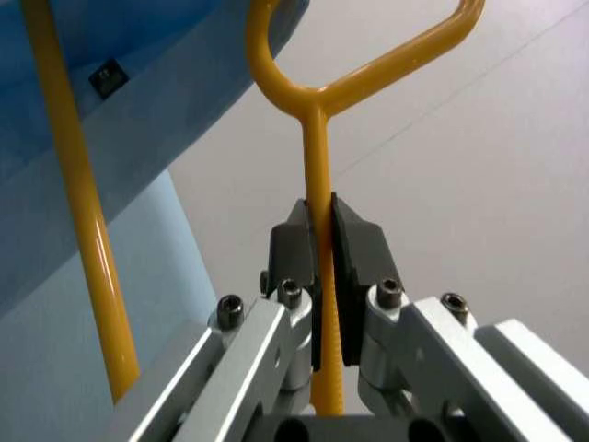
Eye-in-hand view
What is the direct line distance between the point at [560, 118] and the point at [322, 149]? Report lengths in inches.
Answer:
32.3
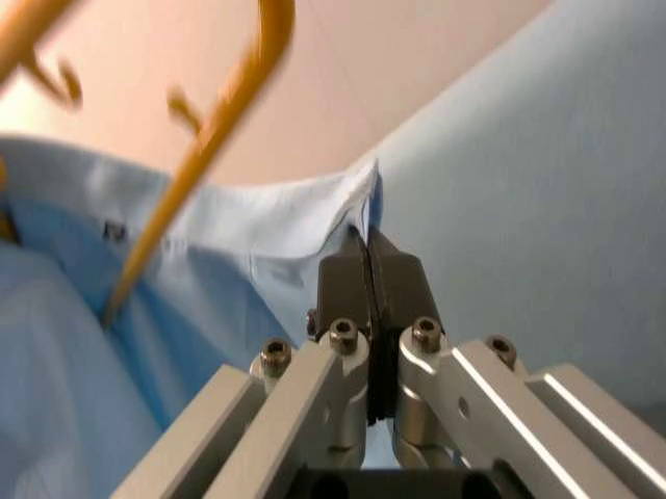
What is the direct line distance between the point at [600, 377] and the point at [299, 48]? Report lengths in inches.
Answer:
23.7
